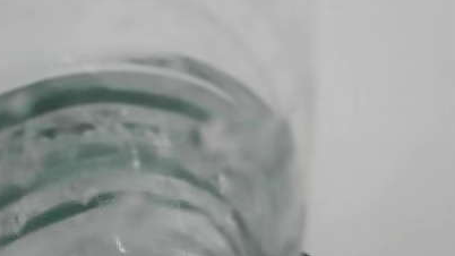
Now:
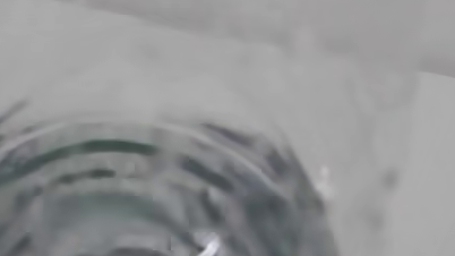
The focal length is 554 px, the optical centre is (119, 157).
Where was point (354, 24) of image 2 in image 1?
out of view
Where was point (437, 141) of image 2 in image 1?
out of view
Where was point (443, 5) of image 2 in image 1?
out of view
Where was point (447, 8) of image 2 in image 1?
out of view
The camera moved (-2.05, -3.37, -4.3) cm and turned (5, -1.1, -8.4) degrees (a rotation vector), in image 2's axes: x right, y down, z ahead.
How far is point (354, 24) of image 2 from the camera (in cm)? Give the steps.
Same point in image 1: out of view, so can't triangulate
Depth by eye ≈ 38.8 cm
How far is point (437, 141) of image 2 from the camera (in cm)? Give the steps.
Same point in image 1: out of view, so can't triangulate
Depth by eye ≈ 32.2 cm
